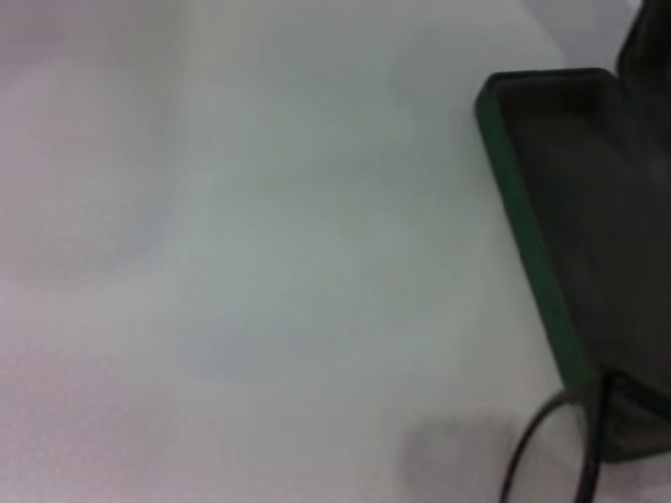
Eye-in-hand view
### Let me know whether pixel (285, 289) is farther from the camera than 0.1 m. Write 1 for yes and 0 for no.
1

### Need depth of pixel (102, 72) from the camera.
26.9 cm

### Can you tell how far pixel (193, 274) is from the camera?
24.1 cm

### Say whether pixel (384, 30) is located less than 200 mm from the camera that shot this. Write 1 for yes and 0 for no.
0

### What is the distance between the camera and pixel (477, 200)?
28.2 cm

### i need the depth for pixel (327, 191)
26.9 cm

